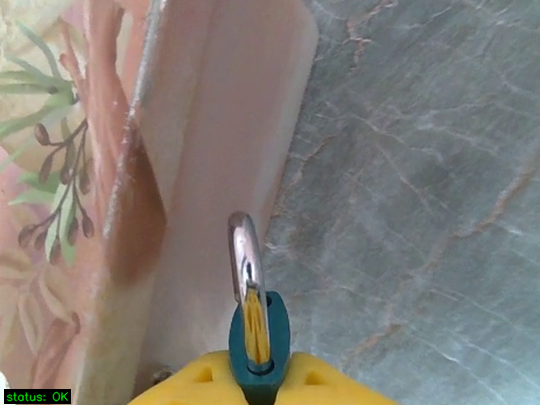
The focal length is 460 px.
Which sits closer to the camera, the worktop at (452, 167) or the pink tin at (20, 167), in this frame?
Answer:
The pink tin
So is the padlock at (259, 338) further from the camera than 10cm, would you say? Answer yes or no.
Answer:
No
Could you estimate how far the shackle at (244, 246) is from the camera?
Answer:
About 9cm
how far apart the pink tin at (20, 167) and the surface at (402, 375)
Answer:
About 12cm
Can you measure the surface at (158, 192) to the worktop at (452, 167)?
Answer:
About 9cm
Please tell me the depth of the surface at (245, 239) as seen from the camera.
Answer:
About 9cm
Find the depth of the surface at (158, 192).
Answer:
About 9cm
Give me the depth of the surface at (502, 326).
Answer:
About 14cm
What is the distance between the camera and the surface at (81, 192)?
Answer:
About 8cm
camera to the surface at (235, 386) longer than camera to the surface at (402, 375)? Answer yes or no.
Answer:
No
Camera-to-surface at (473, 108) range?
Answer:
About 14cm
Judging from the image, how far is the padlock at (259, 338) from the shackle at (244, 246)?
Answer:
About 2cm
